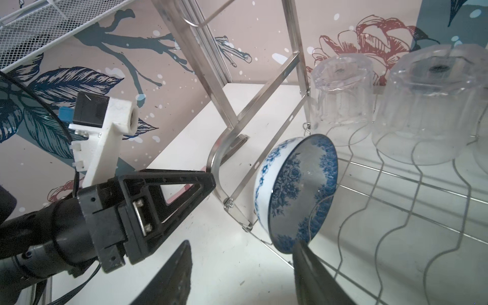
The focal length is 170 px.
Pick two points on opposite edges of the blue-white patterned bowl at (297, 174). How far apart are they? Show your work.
Real size ≈ 10.8 cm
Edge pixels: (277, 249), (309, 136)
Size in the image = sqrt((309 - 277)^2 + (249 - 136)^2) = 117 px
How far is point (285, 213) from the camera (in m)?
0.201
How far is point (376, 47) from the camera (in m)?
0.346
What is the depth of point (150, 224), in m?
0.143
